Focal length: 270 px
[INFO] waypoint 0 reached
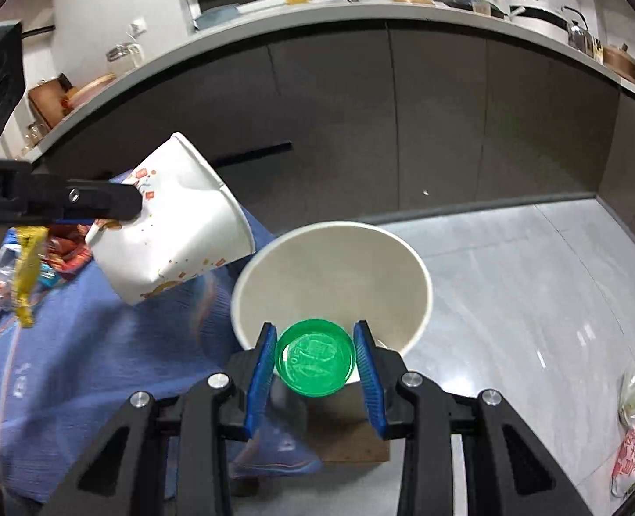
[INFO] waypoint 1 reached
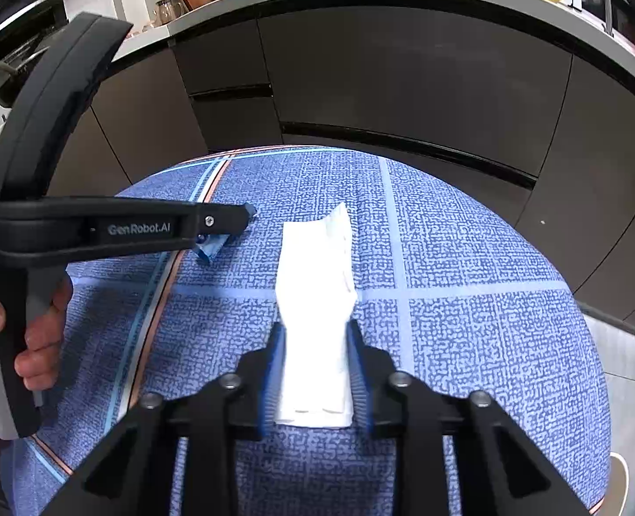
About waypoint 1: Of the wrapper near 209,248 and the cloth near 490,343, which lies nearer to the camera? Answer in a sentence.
Comparing the wrapper near 209,248 and the cloth near 490,343, the smaller distance from the camera belongs to the cloth.
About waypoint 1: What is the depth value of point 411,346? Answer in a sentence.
The camera is separated from point 411,346 by 11.9 centimeters.
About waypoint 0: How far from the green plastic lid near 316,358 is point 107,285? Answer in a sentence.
A straight line from point 107,285 to the green plastic lid near 316,358 would be 17.7 centimeters long.
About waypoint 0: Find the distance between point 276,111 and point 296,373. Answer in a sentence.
The distance from point 276,111 to point 296,373 is 76.2 centimeters.
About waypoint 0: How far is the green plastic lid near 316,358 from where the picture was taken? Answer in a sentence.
The depth of the green plastic lid near 316,358 is 11.6 centimeters.
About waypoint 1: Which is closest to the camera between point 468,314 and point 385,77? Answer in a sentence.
Comparing how far point 468,314 and point 385,77 are from the camera, the nearer is point 468,314.
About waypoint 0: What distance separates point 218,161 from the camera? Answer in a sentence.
The image puts point 218,161 at a depth of 79.3 centimeters.
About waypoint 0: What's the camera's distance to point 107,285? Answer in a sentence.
Point 107,285 lies at roughly 16.8 centimeters from the camera.
